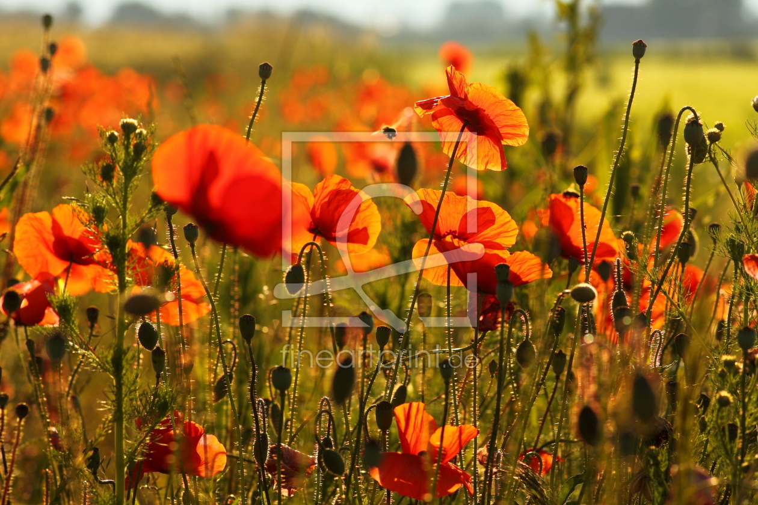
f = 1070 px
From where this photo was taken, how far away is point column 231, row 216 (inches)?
Its depth is about 16.3 inches.
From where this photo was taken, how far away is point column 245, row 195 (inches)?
Its depth is about 16.2 inches.
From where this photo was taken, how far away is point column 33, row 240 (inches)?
Its depth is about 21.7 inches.
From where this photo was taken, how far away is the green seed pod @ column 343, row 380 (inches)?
Its depth is about 17.3 inches.
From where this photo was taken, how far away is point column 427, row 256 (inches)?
Its depth is about 21.5 inches.
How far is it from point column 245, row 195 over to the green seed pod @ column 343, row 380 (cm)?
I'd say 8.8 centimetres.
